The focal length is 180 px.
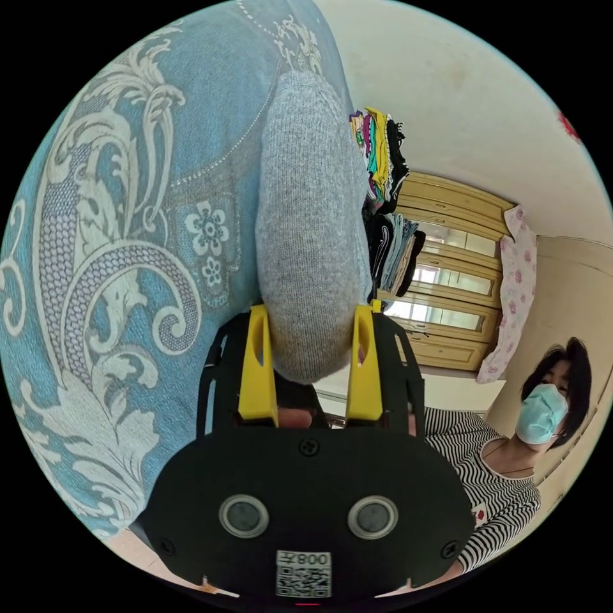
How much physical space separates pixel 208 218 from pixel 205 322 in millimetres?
64

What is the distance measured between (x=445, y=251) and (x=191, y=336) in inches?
63.55

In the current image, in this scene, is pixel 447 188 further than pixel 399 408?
Yes

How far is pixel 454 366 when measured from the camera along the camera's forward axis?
4.391 ft

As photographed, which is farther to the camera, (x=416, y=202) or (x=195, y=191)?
(x=416, y=202)

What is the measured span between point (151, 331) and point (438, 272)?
162.1 cm

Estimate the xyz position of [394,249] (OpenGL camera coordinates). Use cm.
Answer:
(37.2, 26.7, -70.5)

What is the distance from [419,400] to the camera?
6.4cm

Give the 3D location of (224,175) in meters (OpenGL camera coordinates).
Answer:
(-0.055, 0.088, -0.089)

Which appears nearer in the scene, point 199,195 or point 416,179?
point 199,195

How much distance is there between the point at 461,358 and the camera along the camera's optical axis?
129.5cm

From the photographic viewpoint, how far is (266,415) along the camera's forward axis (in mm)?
62

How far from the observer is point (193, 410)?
0.086 meters

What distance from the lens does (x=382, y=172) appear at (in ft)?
1.598

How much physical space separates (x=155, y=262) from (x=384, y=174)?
2.328 feet

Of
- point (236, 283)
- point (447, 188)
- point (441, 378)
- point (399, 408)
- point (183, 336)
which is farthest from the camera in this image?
point (441, 378)

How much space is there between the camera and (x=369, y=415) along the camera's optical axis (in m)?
0.061

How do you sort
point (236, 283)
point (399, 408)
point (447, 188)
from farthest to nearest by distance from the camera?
point (447, 188), point (236, 283), point (399, 408)

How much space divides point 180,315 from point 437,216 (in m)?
1.597

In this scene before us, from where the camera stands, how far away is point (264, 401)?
66 mm

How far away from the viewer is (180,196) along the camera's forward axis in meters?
0.066

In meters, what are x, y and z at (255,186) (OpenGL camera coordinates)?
(-0.042, 0.098, -0.118)
